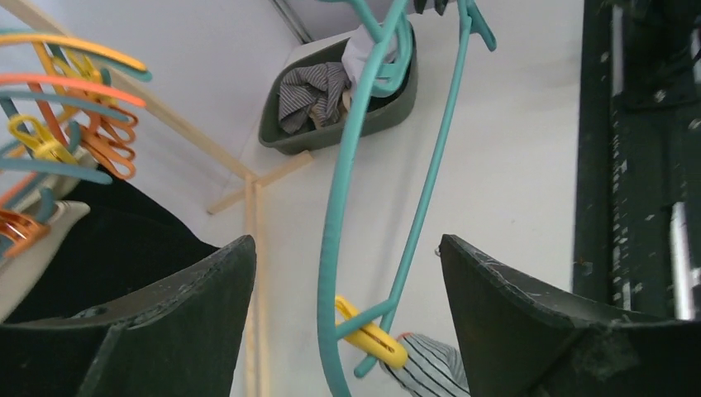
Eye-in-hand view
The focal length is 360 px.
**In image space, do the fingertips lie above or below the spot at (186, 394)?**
Above.

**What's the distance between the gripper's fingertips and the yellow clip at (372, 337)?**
~0.071 metres.

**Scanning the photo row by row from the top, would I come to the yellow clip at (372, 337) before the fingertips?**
No.

